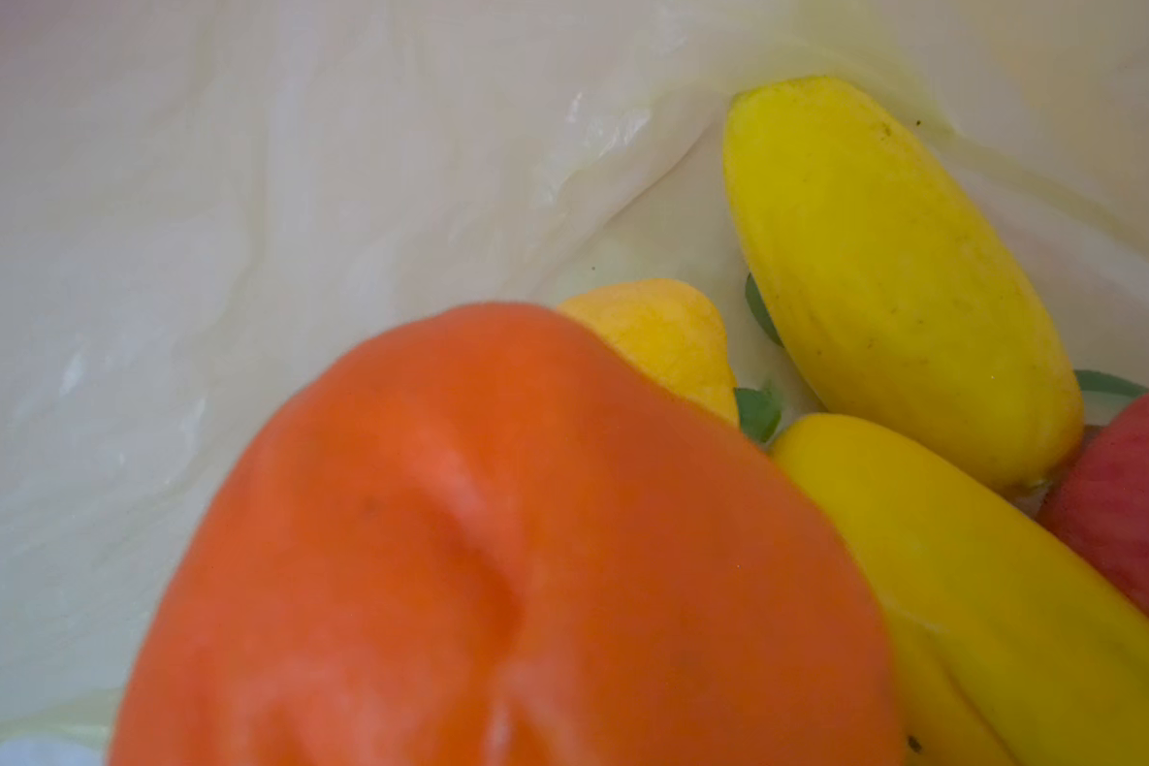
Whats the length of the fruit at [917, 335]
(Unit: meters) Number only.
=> 0.114
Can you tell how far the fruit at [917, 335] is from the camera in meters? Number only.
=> 0.149
